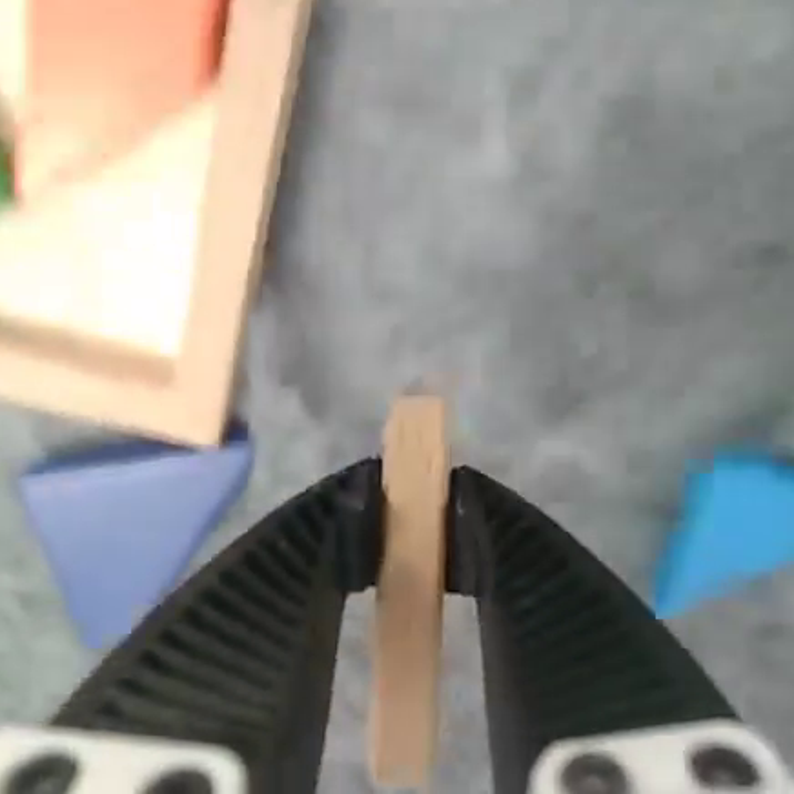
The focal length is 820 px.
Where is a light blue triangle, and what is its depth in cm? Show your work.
Position in the image: (762, 510)
Endpoints: (730, 454), (782, 565)
Span in pixels = √((782 - 730)² + (565 - 454)²) = 123 px
Real span ≈ 2.4 cm
Distance from the camera = focal length × real span / span in pixels = 820 × 2.4 / 123 = 16.0 cm
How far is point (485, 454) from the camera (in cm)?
15.6
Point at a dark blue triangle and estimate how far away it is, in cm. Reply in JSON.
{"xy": [126, 510], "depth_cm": 15.7}
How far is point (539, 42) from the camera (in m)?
0.126
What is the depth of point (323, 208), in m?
0.137
